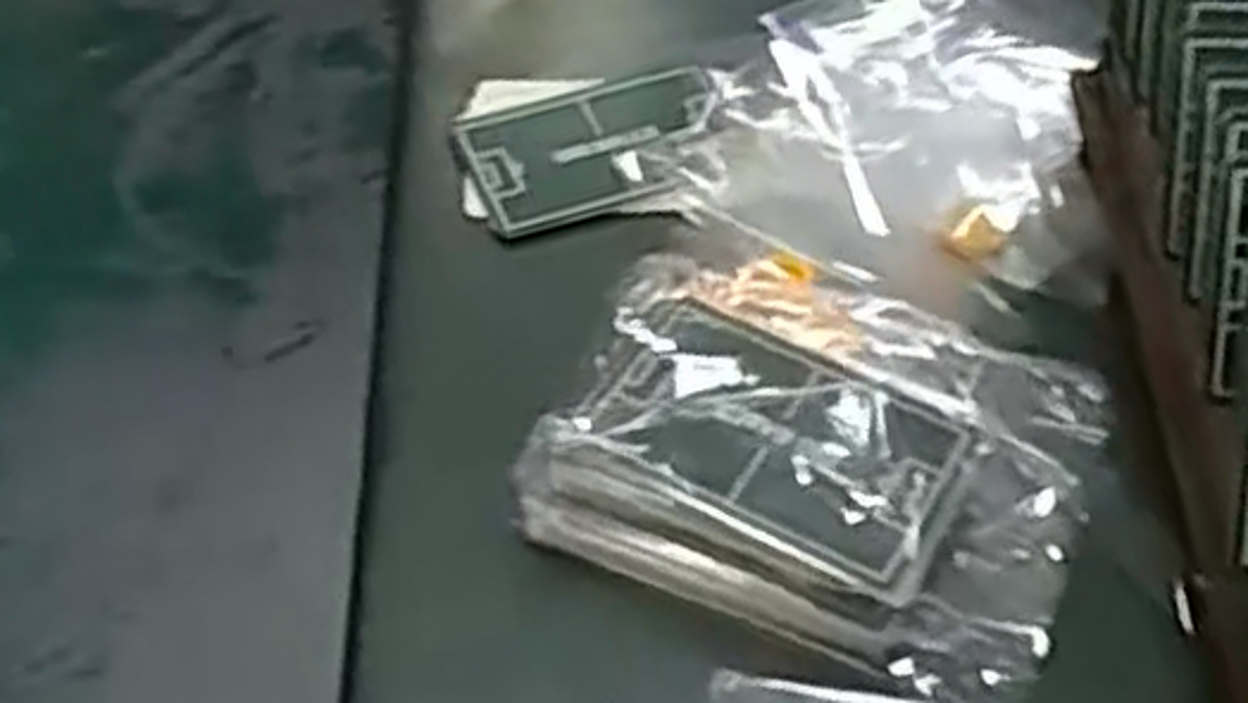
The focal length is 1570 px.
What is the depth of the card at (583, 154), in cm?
48.1
